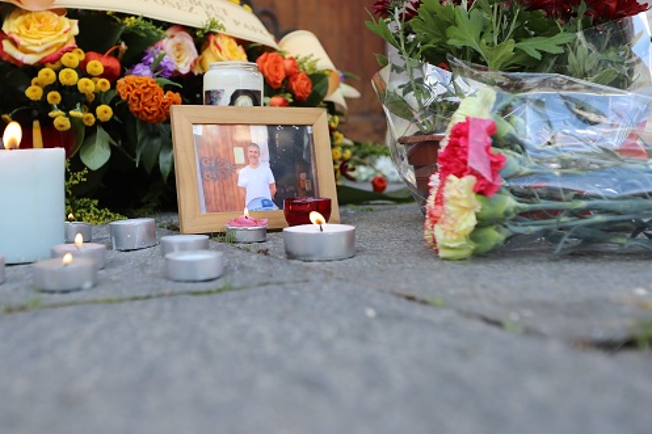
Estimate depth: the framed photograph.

Approx. 113.9 centimetres

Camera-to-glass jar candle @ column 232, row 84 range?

Approx. 117.0 centimetres

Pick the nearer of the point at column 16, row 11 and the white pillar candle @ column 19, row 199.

The white pillar candle @ column 19, row 199

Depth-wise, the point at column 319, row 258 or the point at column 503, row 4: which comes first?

The point at column 319, row 258

